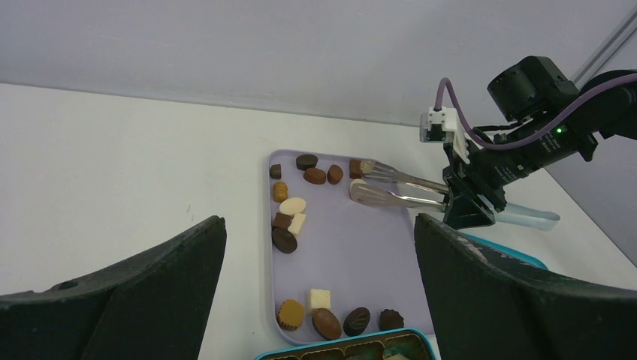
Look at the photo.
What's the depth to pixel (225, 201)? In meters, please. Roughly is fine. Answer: Approx. 0.45 m.
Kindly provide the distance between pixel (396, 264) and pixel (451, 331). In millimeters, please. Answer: Approx. 354 mm.
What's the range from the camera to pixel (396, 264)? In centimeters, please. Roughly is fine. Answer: Approx. 45 cm.
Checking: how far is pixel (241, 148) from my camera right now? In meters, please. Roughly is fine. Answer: Approx. 0.53 m.
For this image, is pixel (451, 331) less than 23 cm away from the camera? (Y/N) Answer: Y.
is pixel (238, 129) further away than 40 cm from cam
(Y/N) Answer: Y.
